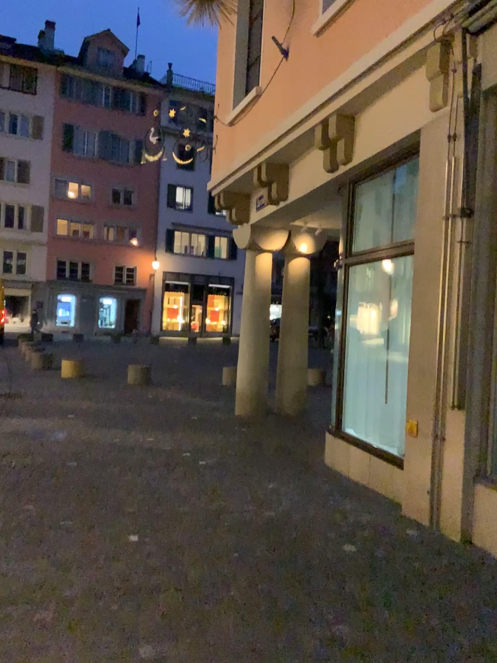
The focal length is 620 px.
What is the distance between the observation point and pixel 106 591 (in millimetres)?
3070

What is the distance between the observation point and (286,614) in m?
2.87

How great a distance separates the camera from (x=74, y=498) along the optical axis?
4605 mm

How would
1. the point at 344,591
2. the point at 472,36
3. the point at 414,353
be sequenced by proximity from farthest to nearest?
the point at 414,353
the point at 472,36
the point at 344,591

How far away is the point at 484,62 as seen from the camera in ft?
12.4

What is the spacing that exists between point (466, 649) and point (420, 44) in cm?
377

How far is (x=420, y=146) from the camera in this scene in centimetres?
441

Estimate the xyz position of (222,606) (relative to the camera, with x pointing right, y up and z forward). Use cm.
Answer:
(-12, -129, 294)

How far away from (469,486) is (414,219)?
1.90 meters

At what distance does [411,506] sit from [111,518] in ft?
6.74

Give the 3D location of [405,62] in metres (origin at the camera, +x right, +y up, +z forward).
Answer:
(1.17, 2.00, 4.52)

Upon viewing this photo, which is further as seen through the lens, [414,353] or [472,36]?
[414,353]

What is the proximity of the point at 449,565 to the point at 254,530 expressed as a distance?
121 centimetres

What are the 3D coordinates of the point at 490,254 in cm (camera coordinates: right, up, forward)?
(155, 50, 393)

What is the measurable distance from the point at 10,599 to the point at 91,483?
6.71ft

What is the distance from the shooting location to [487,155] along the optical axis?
3913 mm

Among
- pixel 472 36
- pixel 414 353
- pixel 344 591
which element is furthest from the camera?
pixel 414 353

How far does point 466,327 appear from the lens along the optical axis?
402 cm

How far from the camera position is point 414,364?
4.33m

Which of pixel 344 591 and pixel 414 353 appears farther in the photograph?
pixel 414 353

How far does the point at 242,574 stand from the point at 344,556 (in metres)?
0.64

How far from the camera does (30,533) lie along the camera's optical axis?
12.7 feet
